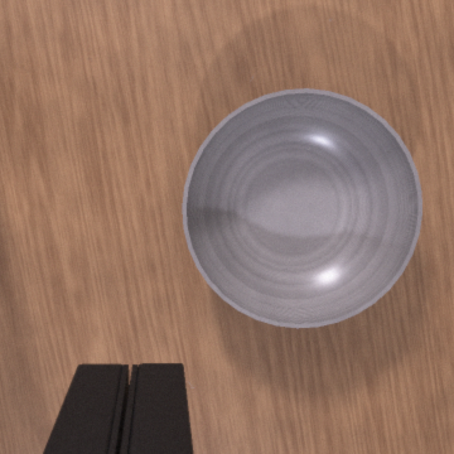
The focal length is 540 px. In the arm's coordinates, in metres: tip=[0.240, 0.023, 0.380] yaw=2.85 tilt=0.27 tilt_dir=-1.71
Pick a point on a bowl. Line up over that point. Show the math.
Bowl: pixel (302, 208)
Going straight down, the gripper lands at: (184, 241)
Gap right in the picture ≈ 0.090 m
Gap up in the picture ≈ 0.026 m
Picture right, in the arm's axes = (cos(yaw), sin(yaw)) = (cos(2.85), sin(2.85)) = (-0.958, 0.287)
Picture up, in the arm's axes = (-sin(yaw), cos(yaw)) = (-0.287, -0.958)
Move = gap right × picture right + gap up × picture up = 0.090 × (-0.958, 0.287) + 0.026 × (-0.287, -0.958) = (-0.094, 0.001) m
Target = tip + move = (0.240, 0.023) + (-0.094, 0.001) = (0.146, 0.024) m
Distance to move = √((-0.094)² + 0.001²) = 0.094 m
Lined up before moving (within 0.02 m)? 0.094 ≥ 0.02, so no
